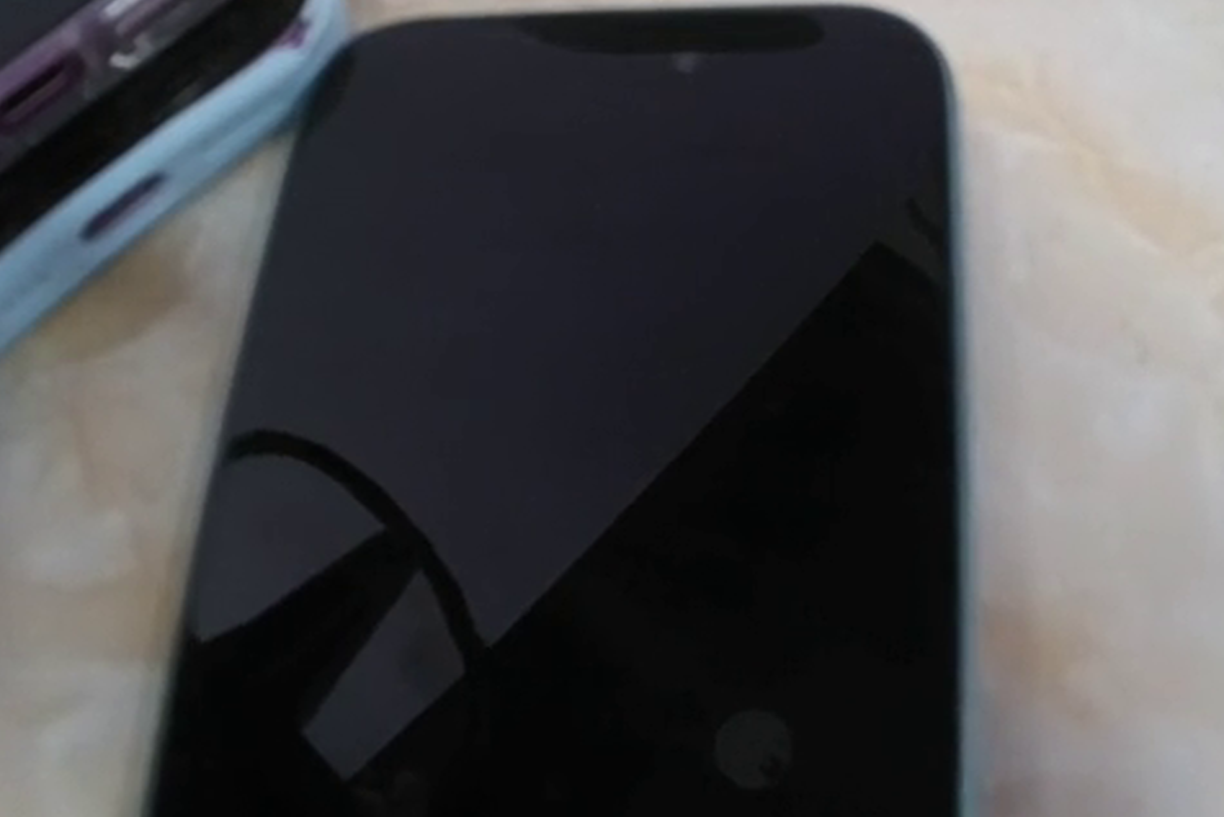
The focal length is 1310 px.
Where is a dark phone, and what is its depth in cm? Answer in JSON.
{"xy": [606, 496], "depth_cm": 11.9}
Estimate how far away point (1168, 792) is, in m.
0.116
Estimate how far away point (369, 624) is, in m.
0.114
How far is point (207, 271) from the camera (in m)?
0.140
